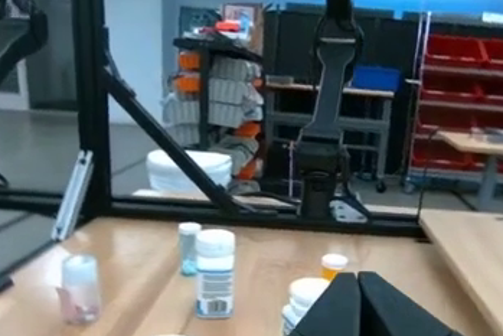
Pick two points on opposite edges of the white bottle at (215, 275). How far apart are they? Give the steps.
Actual size ≈ 9.0 cm
Edge pixels: (215, 230), (215, 317)
Size in pixels = 317 - 230 = 87 px
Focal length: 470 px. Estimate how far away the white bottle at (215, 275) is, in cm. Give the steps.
Distance = focal length * actual size / size in pixels = 470 * 9.0 / 87 = 48.6 cm
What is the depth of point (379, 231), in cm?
76.3
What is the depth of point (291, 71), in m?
4.12
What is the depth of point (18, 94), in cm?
474.2
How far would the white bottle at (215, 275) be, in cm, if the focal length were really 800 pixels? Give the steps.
Distance = focal length * actual size / size in pixels = 800 * 9.0 / 87 = 82.8 cm
